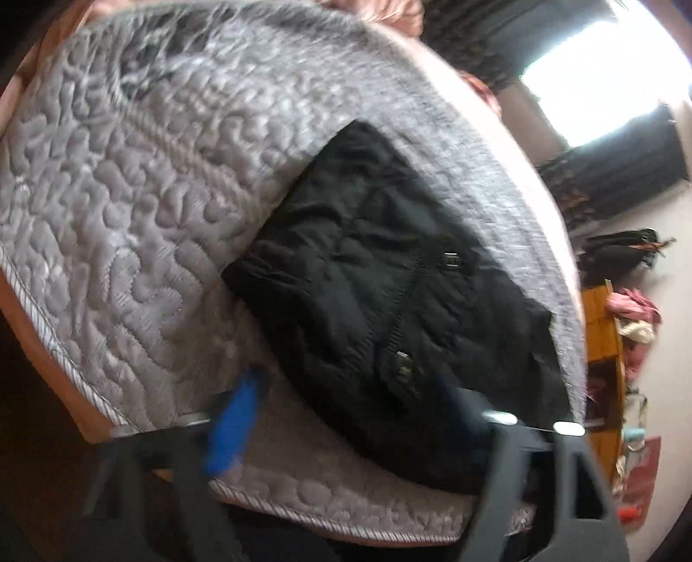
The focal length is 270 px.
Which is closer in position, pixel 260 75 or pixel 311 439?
pixel 311 439

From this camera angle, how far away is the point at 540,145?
7.002ft

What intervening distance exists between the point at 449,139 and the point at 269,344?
42.7 cm

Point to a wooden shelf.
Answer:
(600,328)

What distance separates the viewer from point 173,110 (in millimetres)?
133

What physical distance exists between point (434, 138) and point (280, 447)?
1.351ft

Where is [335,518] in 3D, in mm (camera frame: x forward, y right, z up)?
(134, -7, -155)

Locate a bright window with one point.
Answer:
[605,73]

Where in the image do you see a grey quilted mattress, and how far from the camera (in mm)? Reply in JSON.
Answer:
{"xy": [129, 207], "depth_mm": 115}

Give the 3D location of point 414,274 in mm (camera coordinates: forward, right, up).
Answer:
(175, 46, 13)

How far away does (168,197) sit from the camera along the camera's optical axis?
0.130 m

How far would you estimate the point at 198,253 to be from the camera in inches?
5.32

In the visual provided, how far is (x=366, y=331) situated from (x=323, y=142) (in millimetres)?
162

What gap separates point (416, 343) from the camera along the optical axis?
0.163 meters

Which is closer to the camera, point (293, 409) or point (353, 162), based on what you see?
point (293, 409)

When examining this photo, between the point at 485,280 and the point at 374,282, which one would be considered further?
the point at 485,280

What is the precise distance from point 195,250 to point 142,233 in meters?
0.037

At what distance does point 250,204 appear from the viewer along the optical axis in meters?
0.157

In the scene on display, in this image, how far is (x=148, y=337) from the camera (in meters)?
0.112

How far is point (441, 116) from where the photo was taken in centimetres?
39.7
